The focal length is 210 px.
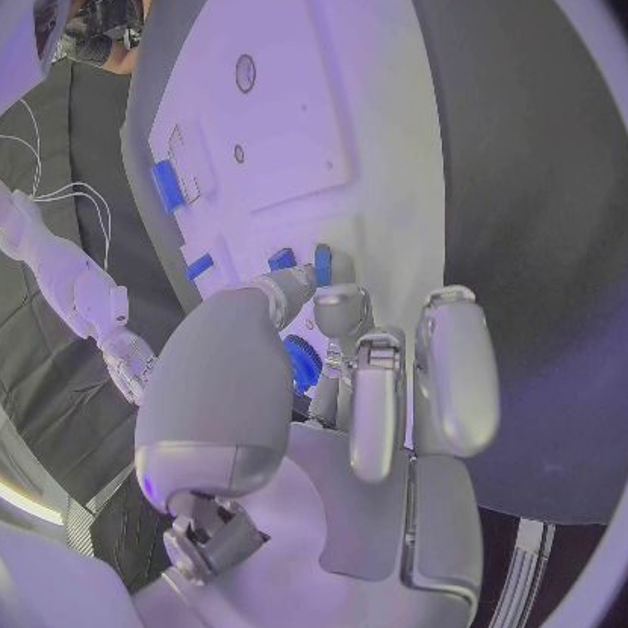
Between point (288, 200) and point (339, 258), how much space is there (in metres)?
0.054

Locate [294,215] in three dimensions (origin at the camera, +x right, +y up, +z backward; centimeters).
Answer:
(-1.5, 6.1, -15.1)

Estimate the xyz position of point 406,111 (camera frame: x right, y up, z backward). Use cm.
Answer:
(4.8, 8.2, -7.9)

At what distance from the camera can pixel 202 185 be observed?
7.31 inches

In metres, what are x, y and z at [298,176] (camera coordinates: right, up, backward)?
(-0.010, 0.075, -0.128)

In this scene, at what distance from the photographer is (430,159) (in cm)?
8.5

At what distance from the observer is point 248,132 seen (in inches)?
5.18

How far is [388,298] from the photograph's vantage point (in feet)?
0.459

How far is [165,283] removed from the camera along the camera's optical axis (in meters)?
0.964

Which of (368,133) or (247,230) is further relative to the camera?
(247,230)

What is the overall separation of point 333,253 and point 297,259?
3.5cm

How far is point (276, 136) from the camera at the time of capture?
122 millimetres

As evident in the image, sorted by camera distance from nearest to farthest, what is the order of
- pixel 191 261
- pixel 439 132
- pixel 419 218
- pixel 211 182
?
1. pixel 439 132
2. pixel 419 218
3. pixel 211 182
4. pixel 191 261

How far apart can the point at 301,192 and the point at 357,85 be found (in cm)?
6.7

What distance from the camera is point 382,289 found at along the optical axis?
139 millimetres

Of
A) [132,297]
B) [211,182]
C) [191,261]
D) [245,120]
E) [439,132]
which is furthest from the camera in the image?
[132,297]

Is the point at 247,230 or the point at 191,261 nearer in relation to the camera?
the point at 247,230

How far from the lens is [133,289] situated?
81.4 centimetres

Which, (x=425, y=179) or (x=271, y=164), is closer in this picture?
(x=425, y=179)

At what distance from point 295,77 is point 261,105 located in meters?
0.034

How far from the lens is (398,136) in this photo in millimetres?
88

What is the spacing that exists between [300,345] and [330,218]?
122 millimetres

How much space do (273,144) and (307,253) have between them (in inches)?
2.81
